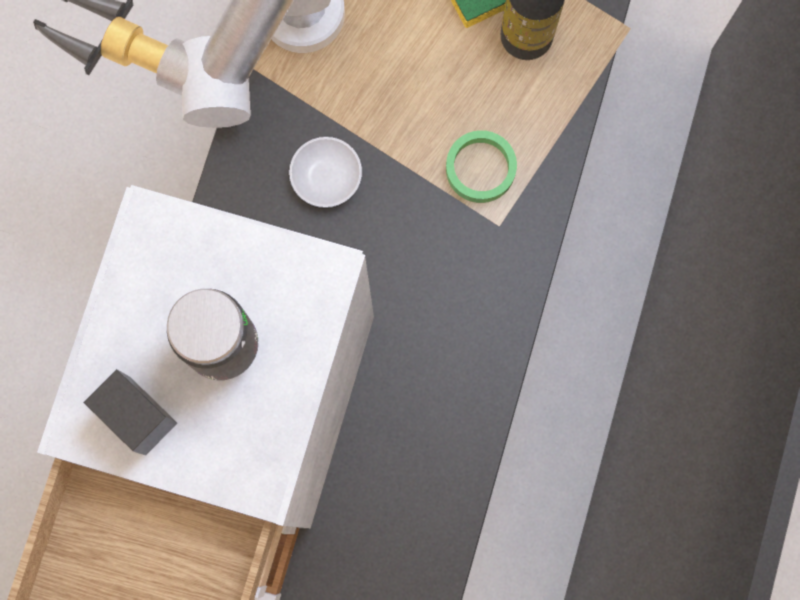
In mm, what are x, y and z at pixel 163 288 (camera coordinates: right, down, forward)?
(-252, -12, 1436)

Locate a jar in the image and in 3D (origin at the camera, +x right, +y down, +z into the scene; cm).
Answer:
[212,334], at (-18.1, 3.3, 129.9)

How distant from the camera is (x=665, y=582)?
1.635 meters

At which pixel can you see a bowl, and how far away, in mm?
[325,172], 1875 mm

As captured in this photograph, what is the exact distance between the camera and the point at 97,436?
140.9 cm

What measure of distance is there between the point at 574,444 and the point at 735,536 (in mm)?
1234

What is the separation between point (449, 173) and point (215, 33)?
14.50 inches

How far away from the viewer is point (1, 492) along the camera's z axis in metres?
2.576

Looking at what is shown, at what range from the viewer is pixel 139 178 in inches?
105.60

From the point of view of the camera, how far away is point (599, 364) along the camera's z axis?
8.573 feet

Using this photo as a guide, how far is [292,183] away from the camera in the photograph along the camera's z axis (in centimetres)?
184.7

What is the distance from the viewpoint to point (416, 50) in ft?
6.264

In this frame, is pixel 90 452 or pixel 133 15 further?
pixel 133 15

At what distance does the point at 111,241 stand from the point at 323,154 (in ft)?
1.630

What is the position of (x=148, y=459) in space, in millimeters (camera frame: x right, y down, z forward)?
(-262, 166, 1405)

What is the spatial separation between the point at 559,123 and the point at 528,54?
105mm

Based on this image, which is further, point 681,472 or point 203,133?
point 203,133

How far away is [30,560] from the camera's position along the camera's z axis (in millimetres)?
1418

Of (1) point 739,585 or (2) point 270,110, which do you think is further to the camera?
(2) point 270,110
